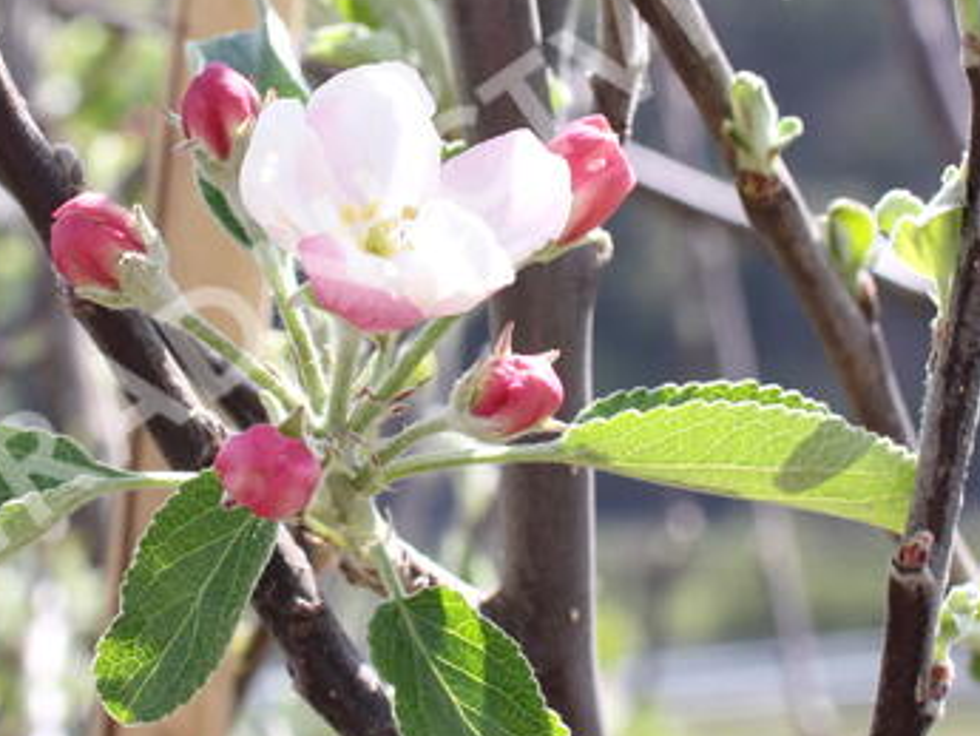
The apple blossom at pixel (396, 200) has a width of 4.0 centimetres.
